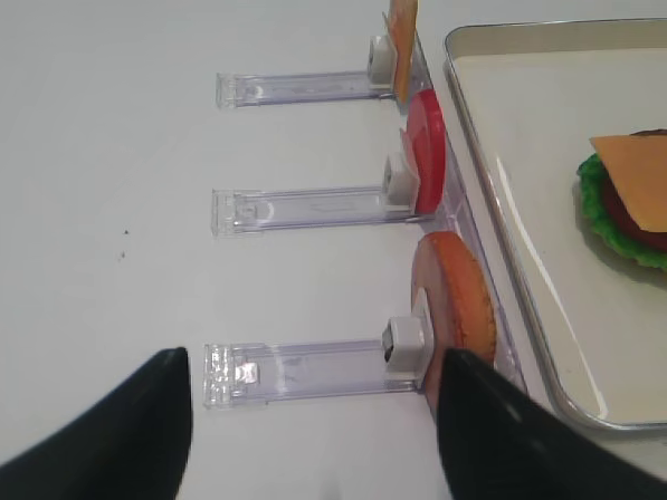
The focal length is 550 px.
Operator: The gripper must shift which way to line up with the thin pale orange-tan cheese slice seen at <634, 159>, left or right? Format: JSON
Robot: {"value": "right"}
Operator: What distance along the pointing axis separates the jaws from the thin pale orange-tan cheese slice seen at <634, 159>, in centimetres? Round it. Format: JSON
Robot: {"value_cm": 25}
